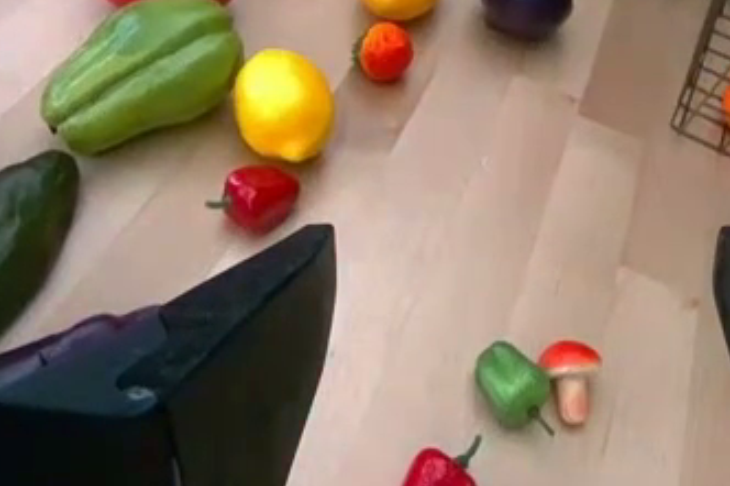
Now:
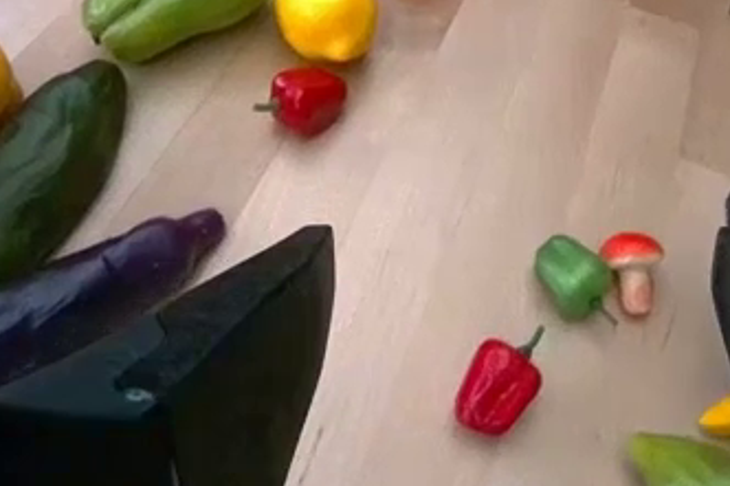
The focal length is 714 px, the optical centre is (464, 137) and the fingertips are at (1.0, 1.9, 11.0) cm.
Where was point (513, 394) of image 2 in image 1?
out of view
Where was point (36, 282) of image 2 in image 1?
out of view
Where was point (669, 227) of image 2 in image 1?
[608, 336]
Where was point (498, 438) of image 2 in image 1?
out of view
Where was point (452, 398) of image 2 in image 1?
out of view
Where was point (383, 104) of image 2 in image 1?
[335, 203]
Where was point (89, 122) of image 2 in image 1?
[37, 214]
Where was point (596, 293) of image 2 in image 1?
[535, 402]
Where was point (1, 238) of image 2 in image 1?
out of view
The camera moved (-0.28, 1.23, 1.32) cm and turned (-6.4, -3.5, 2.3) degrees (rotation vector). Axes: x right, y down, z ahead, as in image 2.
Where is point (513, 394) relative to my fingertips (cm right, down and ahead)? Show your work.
In image 1: out of view, so can't triangulate
Depth by eye ≈ 27.4 cm
Right of the camera = (x - centre x) × depth / focal length = (513 - 464) × 27.4 / 714 = 1.9 cm
Down from the camera = (y - centre y) × depth / focal length = (394 - 137) × 27.4 / 714 = 9.9 cm
From the fingertips = (right, down, depth) - fingertips = (1.9, 9.9, 27.4) - (1.0, 1.9, 11.0) = (0.9, 8.0, 16.4) cm
Would closing now pinch that exact spot? no
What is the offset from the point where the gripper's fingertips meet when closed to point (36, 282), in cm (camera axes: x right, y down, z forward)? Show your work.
In image 1: out of view, so can't triangulate
Depth by eye ≈ 26.2 cm
Right of the camera ≈ -15.9 cm
Down from the camera ≈ 5.4 cm
From the fingertips = (right, down, depth) - fingertips = (-15.9, 5.4, 26.2) - (1.0, 1.9, 11.0) = (-16.9, 3.5, 15.2) cm
Would closing now pinch that exact spot? no
